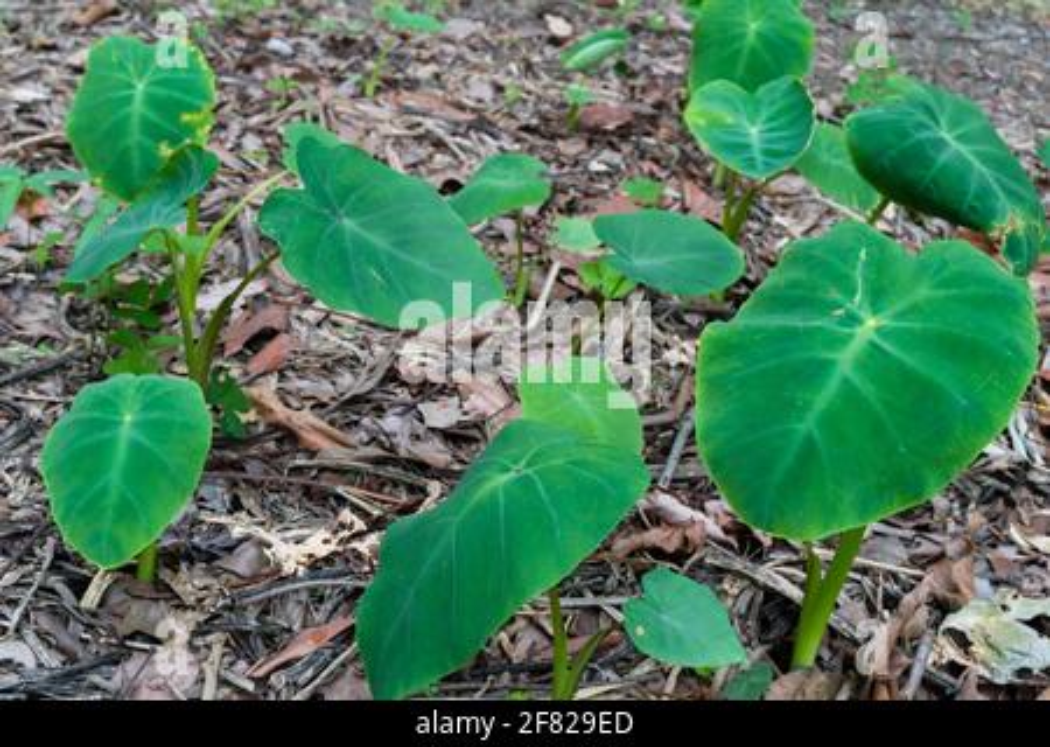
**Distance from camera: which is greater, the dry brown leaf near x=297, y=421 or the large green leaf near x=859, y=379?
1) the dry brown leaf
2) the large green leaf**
1) the dry brown leaf

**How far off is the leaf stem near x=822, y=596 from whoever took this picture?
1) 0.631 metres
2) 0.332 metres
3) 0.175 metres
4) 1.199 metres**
4) 1.199 metres

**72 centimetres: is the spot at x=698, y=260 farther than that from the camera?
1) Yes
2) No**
1) Yes

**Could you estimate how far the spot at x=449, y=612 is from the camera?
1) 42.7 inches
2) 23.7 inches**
1) 42.7 inches

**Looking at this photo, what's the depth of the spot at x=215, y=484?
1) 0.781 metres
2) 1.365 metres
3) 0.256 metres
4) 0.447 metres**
2) 1.365 metres

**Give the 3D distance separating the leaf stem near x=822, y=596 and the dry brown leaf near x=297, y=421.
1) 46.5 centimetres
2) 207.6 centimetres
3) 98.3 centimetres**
1) 46.5 centimetres

